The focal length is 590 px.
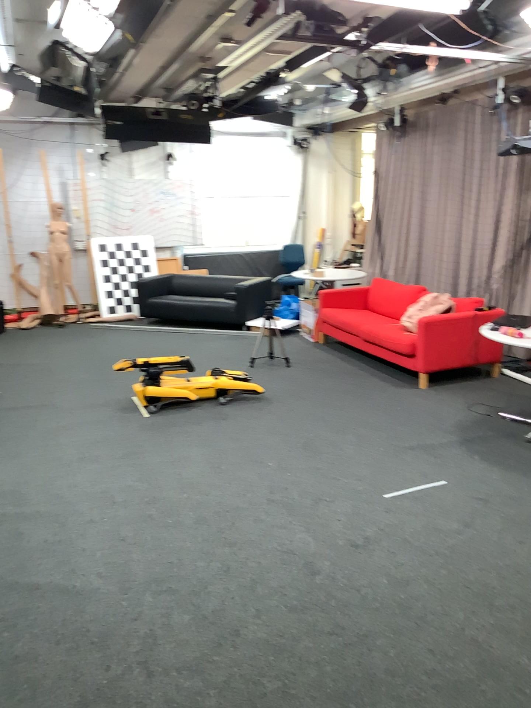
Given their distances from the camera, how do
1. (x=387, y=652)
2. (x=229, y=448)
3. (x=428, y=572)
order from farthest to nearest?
1. (x=229, y=448)
2. (x=428, y=572)
3. (x=387, y=652)

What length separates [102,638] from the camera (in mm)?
2264

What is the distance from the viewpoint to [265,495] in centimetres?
338

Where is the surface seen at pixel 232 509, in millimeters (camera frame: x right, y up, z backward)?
(-176, -892, -3225)

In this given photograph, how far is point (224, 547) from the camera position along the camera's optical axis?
2.85 metres

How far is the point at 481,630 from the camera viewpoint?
2.29 metres

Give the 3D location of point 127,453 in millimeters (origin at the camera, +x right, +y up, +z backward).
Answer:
(-923, -722, -3955)

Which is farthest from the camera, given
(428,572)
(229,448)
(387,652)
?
(229,448)

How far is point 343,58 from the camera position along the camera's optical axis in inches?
190

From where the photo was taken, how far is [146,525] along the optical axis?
3.06m

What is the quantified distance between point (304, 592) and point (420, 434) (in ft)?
6.63

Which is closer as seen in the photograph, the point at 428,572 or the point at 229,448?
the point at 428,572

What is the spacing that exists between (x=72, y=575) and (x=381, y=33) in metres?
3.88

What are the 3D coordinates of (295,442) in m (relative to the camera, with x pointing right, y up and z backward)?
(0.22, -0.68, -4.12)

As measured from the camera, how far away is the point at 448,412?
15.3ft

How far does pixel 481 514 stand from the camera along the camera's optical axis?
10.3 ft

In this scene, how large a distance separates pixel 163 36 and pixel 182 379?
2.67m

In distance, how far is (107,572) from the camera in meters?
2.67

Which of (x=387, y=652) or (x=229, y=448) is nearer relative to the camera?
(x=387, y=652)

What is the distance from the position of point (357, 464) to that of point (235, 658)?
5.89 ft

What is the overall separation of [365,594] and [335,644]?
33 centimetres

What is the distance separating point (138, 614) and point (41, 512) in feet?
3.59
